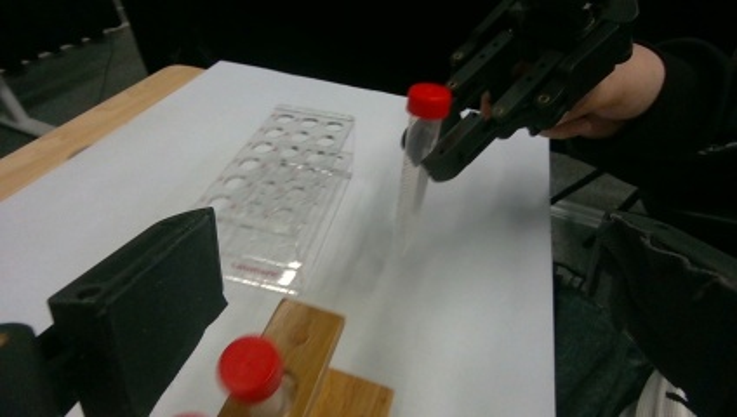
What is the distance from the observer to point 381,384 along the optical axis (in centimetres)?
23.6

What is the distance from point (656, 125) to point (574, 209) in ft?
4.060

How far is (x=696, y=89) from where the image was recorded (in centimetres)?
24.8

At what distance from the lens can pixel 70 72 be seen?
1824 mm

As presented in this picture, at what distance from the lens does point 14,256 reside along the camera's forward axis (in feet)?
1.020

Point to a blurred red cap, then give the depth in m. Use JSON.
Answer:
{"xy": [251, 369], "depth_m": 0.124}

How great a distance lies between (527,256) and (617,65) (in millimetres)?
175

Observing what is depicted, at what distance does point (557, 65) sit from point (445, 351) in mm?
197

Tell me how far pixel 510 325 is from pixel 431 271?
7.3 centimetres

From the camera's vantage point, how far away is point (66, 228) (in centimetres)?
33.5

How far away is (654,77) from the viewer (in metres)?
0.233

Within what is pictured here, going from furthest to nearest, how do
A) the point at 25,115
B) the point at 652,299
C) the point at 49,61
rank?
the point at 49,61 > the point at 25,115 > the point at 652,299

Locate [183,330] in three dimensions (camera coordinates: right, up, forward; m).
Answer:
(-0.036, -0.023, 0.072)

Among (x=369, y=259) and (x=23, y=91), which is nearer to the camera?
(x=369, y=259)

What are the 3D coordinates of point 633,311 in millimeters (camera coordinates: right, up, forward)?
(53, -21, 75)

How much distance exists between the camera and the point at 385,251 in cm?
33.5

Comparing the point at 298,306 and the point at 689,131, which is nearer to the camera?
the point at 298,306

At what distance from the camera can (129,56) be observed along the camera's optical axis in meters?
1.973
